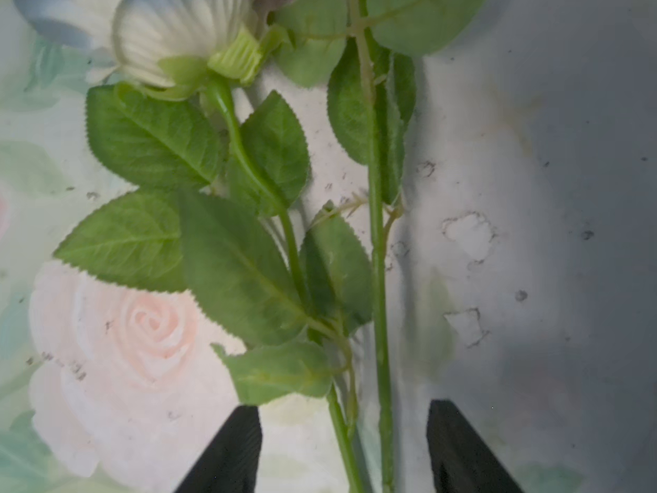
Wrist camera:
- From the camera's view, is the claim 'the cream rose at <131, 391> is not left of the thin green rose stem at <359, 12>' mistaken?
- yes
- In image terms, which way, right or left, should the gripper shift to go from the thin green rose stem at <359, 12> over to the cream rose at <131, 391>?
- left
